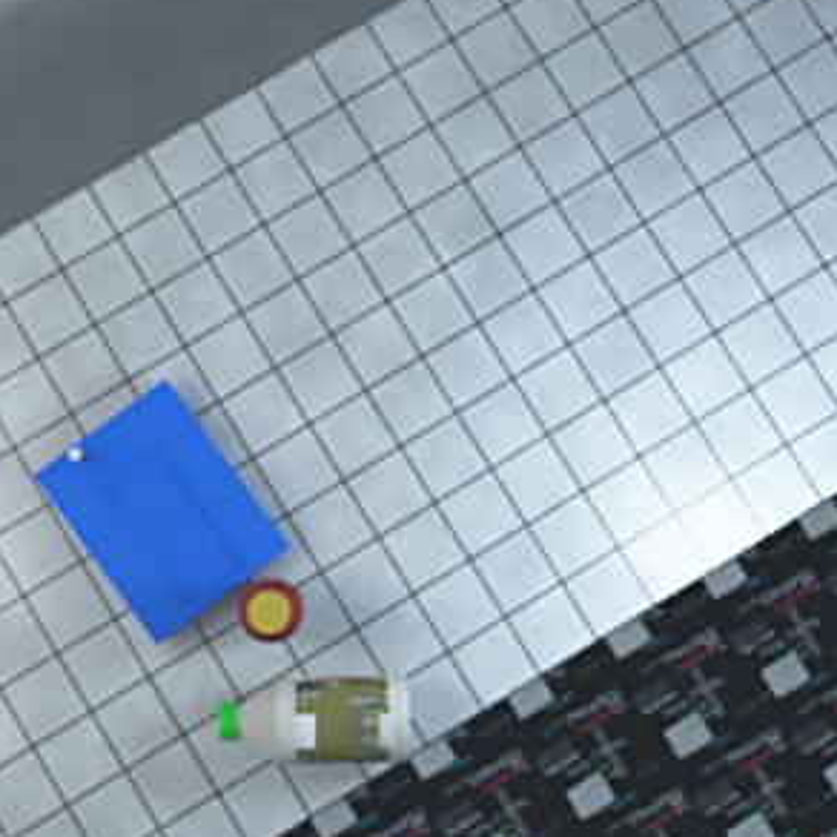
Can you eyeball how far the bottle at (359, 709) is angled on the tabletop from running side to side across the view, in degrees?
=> roughly 2 deg
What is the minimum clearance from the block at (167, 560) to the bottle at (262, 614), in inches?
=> roughly 0.3 inches
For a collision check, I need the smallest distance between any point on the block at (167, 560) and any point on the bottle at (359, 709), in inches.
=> roughly 2.6 inches
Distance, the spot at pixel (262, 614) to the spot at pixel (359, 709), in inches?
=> roughly 4.7 inches
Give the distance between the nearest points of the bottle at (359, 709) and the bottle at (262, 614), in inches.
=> roughly 1.2 inches
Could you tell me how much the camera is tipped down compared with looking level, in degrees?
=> roughly 81 deg
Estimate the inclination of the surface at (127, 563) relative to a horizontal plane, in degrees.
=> roughly 0 deg
